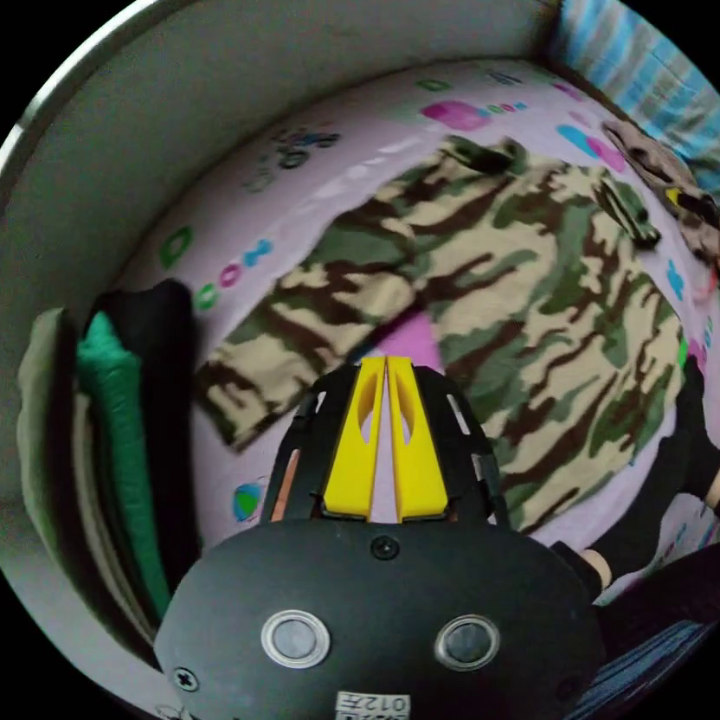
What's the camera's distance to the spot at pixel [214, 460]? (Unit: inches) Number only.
11.7
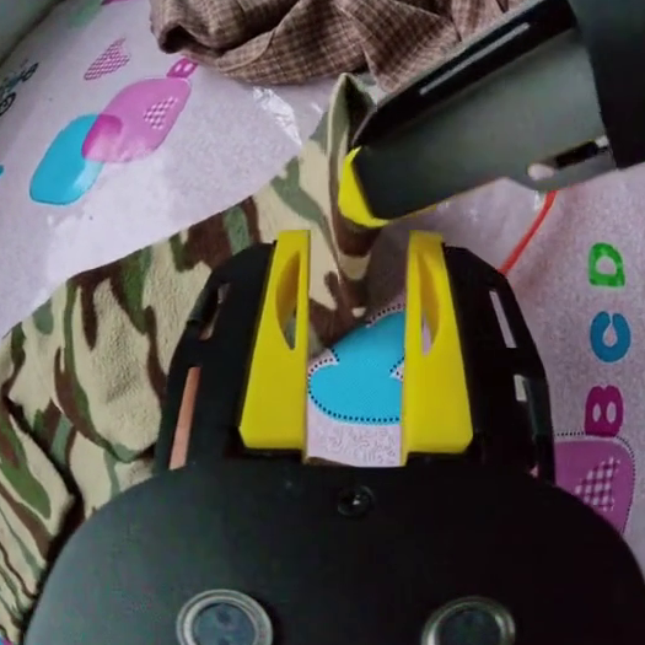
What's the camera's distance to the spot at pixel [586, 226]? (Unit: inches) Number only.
9.4
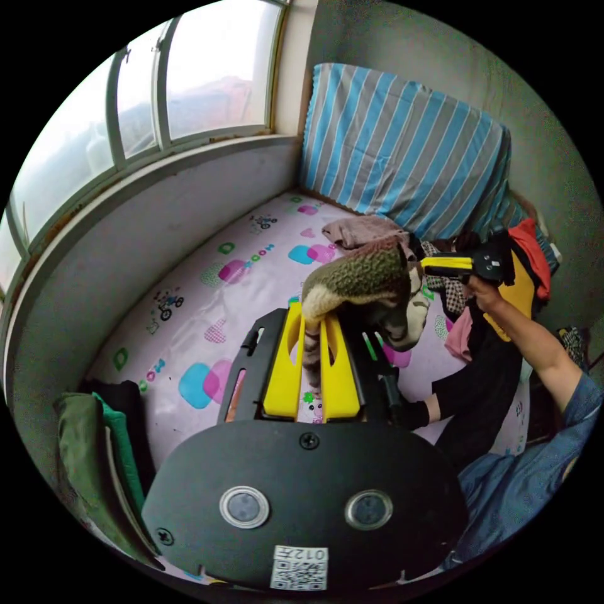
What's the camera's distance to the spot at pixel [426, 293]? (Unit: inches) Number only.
29.9
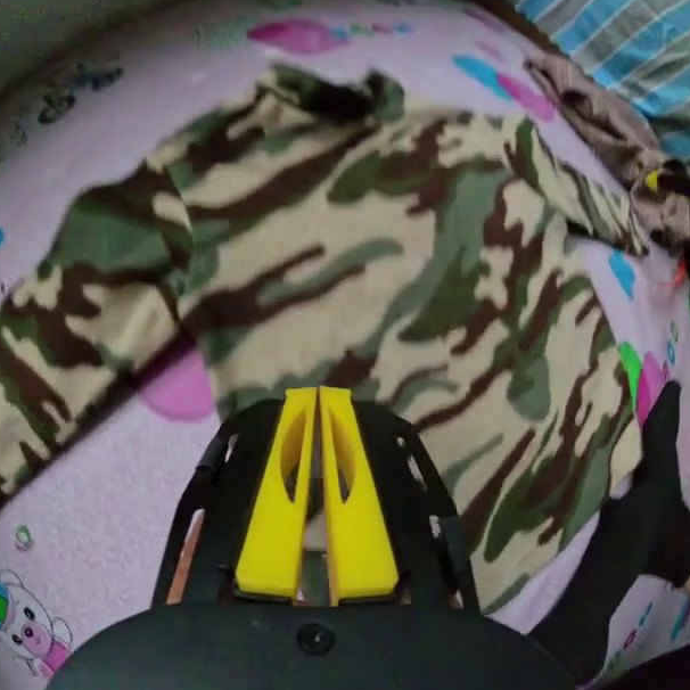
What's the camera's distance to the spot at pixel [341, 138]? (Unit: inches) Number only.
11.1
